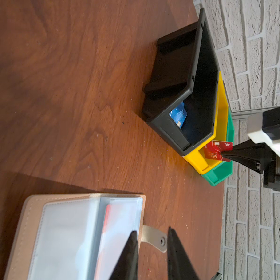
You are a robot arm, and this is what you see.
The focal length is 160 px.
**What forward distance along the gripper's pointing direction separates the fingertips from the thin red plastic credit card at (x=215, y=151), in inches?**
about 10.0 in

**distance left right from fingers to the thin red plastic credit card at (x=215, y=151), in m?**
right 0.141 m

